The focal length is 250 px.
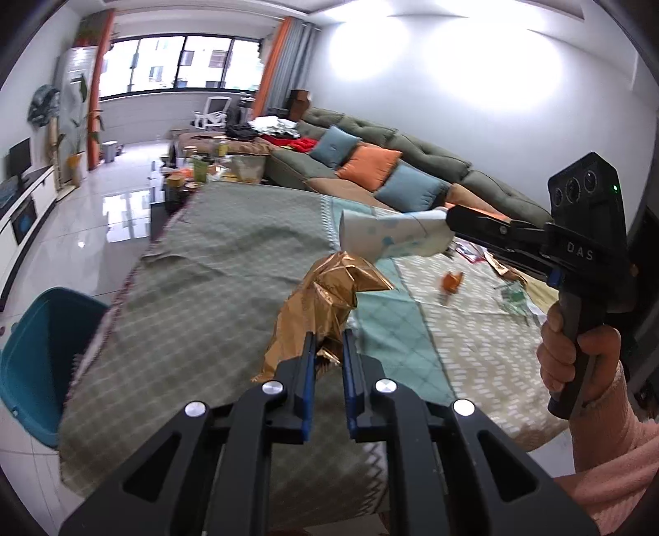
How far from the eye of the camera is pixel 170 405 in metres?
0.119

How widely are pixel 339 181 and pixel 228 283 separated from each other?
66.87 inches

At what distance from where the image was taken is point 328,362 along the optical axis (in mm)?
108

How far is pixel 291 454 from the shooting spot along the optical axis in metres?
0.126

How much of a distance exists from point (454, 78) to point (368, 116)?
104.2 cm

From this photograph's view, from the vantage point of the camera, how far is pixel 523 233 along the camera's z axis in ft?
0.404

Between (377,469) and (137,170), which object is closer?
(377,469)

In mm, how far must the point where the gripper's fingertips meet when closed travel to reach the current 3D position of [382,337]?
111

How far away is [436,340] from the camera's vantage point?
24.4 cm

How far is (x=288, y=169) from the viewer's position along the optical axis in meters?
1.904

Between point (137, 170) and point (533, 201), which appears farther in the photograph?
point (137, 170)

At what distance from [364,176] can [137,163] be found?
276.0 cm

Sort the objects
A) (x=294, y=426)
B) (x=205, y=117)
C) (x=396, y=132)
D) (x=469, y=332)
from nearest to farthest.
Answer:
(x=294, y=426)
(x=469, y=332)
(x=396, y=132)
(x=205, y=117)

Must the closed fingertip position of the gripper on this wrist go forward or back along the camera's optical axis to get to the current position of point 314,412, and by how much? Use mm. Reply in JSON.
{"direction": "forward", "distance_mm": 23}

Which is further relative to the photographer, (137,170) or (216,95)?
(216,95)

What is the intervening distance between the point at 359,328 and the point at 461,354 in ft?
0.389

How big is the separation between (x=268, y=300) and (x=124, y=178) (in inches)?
114.11

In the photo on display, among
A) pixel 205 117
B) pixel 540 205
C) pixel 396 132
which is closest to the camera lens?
pixel 540 205

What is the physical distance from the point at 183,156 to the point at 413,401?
1.988 meters

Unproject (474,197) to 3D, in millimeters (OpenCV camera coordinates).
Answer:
(909, -489, 1375)

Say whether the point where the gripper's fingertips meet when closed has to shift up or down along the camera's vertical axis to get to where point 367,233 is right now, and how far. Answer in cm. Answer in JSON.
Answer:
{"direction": "up", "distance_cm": 6.4}

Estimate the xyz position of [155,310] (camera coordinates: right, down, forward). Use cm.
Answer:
(-14.1, 2.9, 16.8)

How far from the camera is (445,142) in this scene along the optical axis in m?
1.702

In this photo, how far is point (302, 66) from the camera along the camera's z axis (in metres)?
2.735

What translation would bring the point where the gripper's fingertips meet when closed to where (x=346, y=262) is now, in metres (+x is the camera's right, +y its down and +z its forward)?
(0.009, -0.041, 0.011)

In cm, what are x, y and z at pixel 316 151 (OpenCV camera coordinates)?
(-13.3, -111.8, 213.0)

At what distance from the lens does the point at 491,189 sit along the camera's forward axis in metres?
1.336
